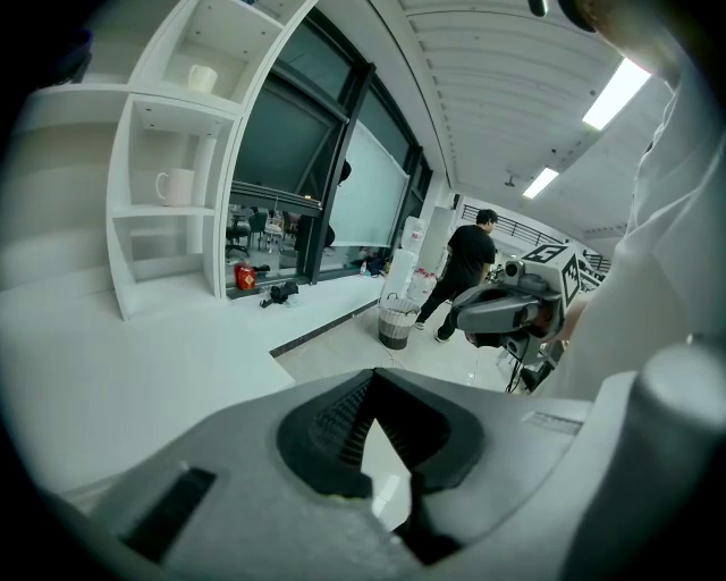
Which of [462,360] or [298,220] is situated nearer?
[298,220]

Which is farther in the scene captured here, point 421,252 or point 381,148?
point 421,252

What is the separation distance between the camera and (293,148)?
3.326 feet

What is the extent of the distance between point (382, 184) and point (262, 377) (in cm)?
241.4

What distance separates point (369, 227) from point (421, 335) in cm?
156.0

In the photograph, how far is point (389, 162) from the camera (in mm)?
1987

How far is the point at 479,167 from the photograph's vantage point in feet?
8.821

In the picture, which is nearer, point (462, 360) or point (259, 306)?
point (259, 306)

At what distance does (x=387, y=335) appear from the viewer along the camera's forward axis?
1.623 metres

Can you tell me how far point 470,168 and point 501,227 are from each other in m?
3.559

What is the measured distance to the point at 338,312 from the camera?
1.676m

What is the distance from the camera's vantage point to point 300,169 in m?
1.158

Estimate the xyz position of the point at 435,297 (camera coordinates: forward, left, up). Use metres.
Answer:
(1.717, -0.703, -0.107)

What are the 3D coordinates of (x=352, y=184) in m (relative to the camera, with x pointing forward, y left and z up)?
(1.643, 0.162, 1.090)

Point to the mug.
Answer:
(177, 184)

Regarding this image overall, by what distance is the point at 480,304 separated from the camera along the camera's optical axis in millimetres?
177

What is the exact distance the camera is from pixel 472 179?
3.330 m

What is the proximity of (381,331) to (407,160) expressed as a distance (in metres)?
2.685
